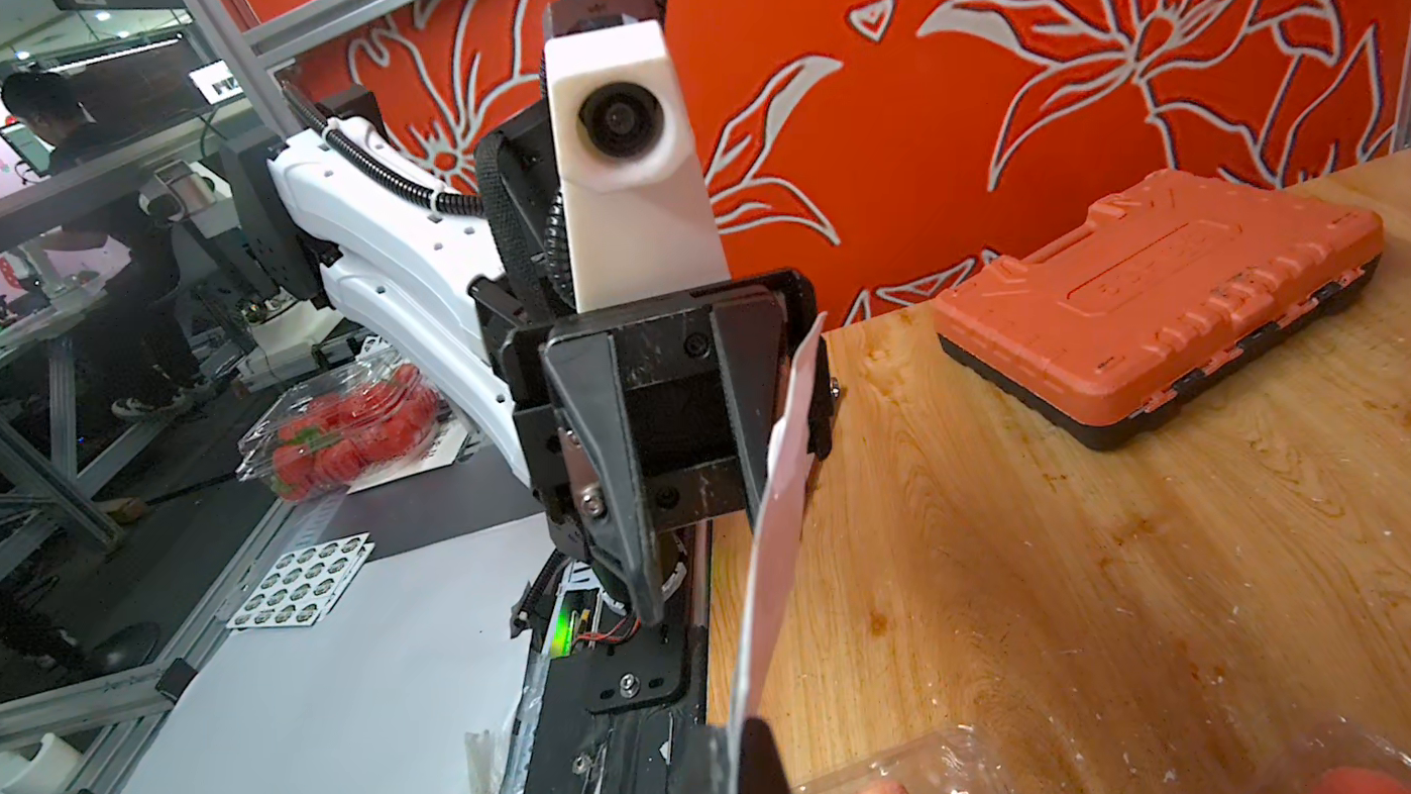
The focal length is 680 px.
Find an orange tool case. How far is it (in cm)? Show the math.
Pixel: (1194, 269)
Edges: (1004, 388), (1303, 197)
Apparent span = √((1303 - 1004)² + (388 - 197)²) = 355 px
Physical span ≈ 27.3 cm
Distance from the camera = focal length · physical span / apparent span = 680 · 27.3 / 355 = 52.3 cm
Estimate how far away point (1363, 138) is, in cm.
68.2
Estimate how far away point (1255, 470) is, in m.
0.427
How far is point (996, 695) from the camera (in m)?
0.374
